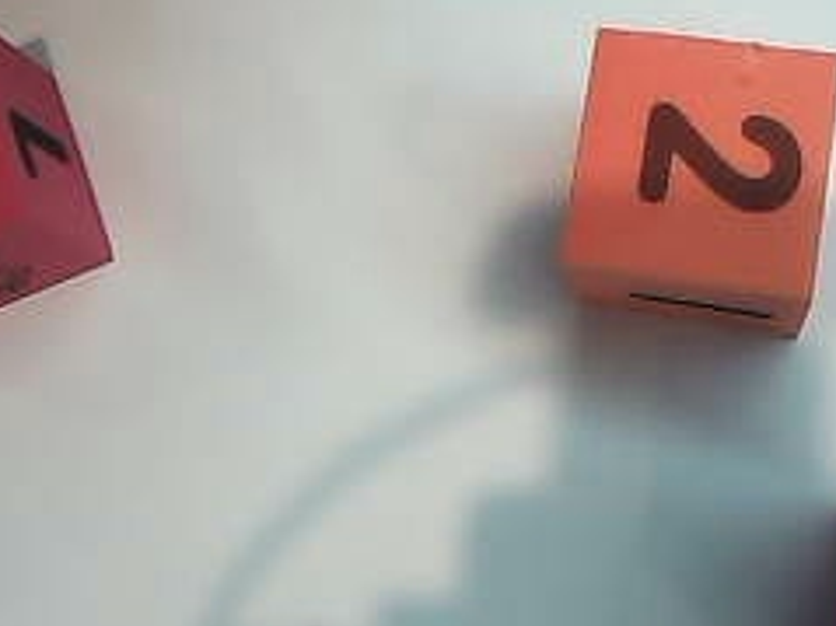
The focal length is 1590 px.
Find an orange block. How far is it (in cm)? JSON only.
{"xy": [704, 159], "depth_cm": 31.5}
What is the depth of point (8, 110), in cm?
34.3
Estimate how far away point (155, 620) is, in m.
0.354
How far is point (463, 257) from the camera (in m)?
0.367
